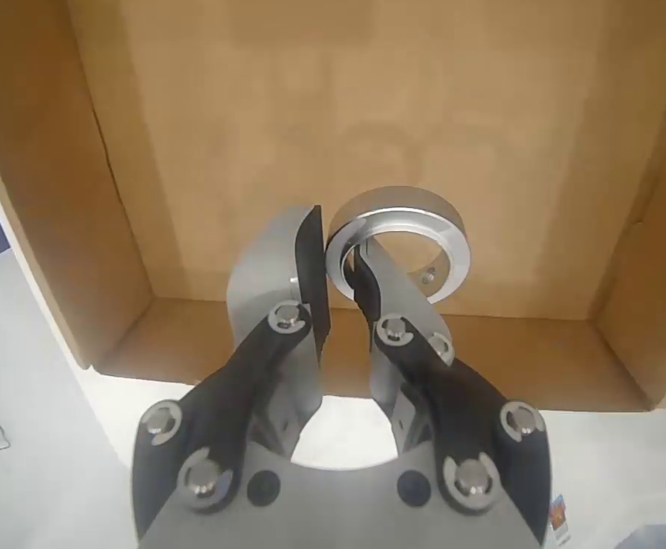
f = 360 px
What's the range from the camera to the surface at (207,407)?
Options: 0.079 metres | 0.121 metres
0.079 metres
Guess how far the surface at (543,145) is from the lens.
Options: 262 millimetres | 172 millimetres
172 millimetres
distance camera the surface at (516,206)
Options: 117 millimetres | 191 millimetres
191 millimetres
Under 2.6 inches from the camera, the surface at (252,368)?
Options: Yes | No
No
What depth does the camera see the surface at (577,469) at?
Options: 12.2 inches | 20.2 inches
12.2 inches
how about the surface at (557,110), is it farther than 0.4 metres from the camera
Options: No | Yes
No
